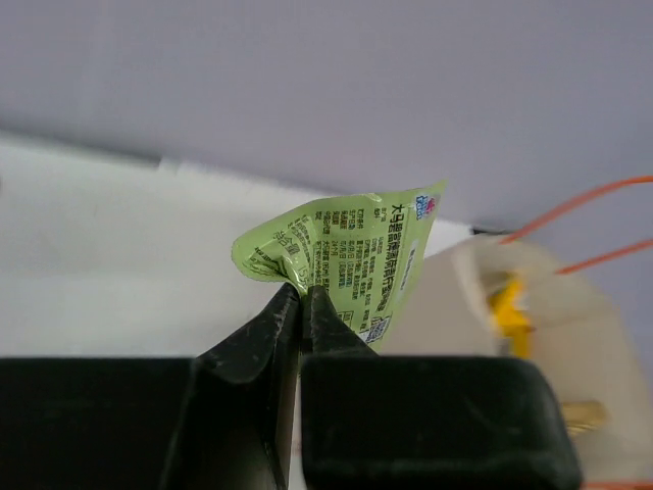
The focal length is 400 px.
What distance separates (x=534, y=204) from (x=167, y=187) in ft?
2.09

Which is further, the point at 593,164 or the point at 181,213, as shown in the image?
the point at 593,164

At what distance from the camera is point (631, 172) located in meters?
0.65

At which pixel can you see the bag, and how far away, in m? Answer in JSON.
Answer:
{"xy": [571, 337], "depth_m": 0.350}

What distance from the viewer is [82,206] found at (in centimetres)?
36.7

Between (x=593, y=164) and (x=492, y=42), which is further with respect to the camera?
(x=593, y=164)

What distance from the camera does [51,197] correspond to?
0.35 metres

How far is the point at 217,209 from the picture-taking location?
447 millimetres

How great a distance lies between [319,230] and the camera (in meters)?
0.14

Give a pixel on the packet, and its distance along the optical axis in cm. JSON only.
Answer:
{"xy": [347, 255], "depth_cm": 15.1}

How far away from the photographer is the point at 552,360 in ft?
1.18

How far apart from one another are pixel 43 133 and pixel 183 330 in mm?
226

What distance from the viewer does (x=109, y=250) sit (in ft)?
1.21

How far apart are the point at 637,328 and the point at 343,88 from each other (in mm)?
657

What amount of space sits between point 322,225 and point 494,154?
479 millimetres

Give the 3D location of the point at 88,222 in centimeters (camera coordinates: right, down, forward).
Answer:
(-21.2, -2.5, 36.5)

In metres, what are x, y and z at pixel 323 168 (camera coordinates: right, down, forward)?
(0.007, -0.105, 0.526)

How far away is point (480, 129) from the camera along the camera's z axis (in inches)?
18.97
